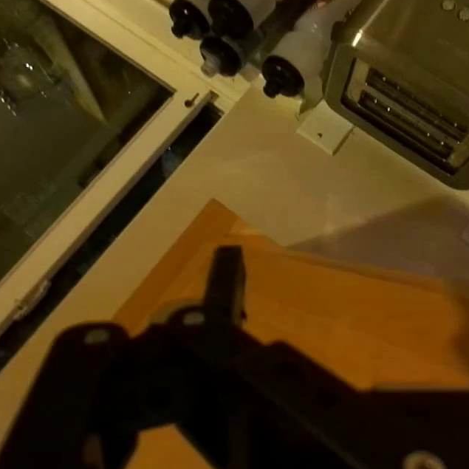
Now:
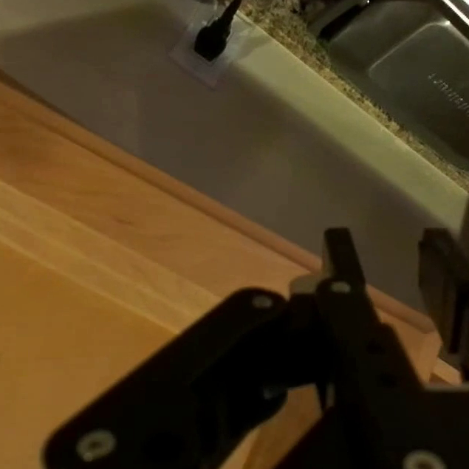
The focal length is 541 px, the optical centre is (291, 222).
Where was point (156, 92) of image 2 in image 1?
[450, 267]
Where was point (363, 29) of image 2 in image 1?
out of view
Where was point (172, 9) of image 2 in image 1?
[463, 197]
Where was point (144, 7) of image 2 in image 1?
[441, 198]
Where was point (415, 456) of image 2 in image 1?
on the gripper
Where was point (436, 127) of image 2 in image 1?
out of view
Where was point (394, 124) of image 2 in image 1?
out of view
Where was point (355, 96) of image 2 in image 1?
out of view
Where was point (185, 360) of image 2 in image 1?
on the gripper
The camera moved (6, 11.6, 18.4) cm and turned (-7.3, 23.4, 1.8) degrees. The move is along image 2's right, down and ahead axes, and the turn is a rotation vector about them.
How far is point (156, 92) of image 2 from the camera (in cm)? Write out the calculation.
Same point in image 1: (450, 267)
Lens distortion: small
With the camera's turn undone = (450, 267) rotated by (7.3, -23.4, -1.8) degrees = (224, 195)
Shift in y = 195 − 92 = 103 px
Pixels from centre = 195 − 222 = -27 px
Depth = (focal length × move down − pixels from centre × move ahead) / shift = (541 × 11.6 − (-27) × 18.4) / 103 = (6275.6 − (-496.8)) / 103 = 6772.4 / 103 = 65.8 cm
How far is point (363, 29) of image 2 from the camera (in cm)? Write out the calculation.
Same point in image 1: out of view, so can't triangulate
Depth by eye ≈ 61.2 cm
